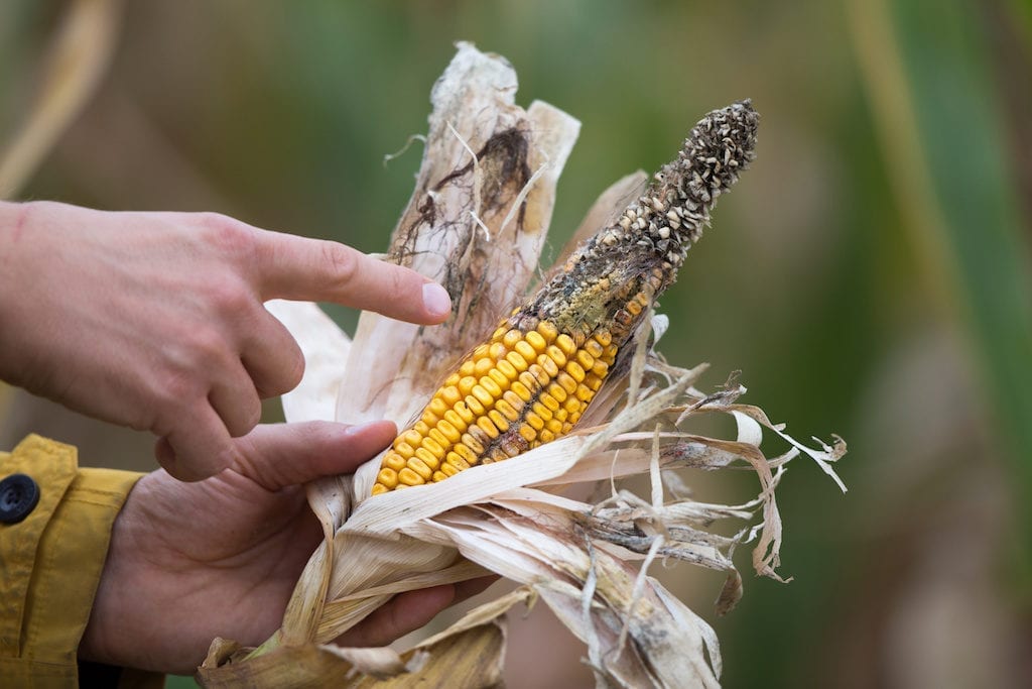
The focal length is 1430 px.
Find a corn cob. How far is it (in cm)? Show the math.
Position in the image: (573, 320)
Endpoints: (376, 493), (757, 116)
Size in the image = sqrt((757 - 376)^2 + (493 - 116)^2) = 536 px
Real size: about 19.0 cm
Distance from the camera = focal length * real size / size in the image = 1430 * 19.0 / 536 = 50.7 cm
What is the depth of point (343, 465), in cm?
51.5
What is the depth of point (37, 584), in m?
0.523
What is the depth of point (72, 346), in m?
0.418
